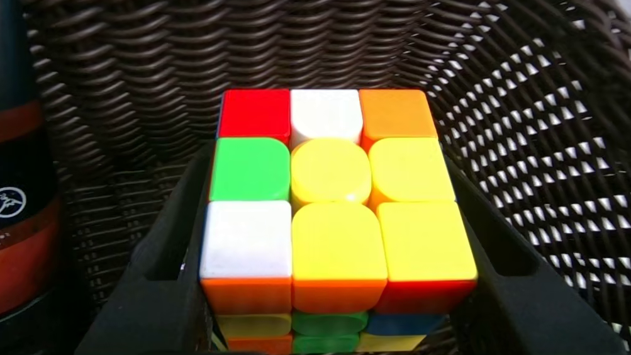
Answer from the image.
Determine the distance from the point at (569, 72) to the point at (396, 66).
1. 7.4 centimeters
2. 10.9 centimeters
1
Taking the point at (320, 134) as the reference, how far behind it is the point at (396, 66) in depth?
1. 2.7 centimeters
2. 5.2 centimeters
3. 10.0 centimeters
3
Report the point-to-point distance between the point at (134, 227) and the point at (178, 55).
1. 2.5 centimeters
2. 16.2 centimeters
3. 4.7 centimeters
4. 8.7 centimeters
4
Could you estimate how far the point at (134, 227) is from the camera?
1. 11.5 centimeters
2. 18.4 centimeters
2
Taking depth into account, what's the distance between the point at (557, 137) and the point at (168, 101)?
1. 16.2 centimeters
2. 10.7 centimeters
1
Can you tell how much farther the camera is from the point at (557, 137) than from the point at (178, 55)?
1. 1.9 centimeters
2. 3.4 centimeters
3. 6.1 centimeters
2
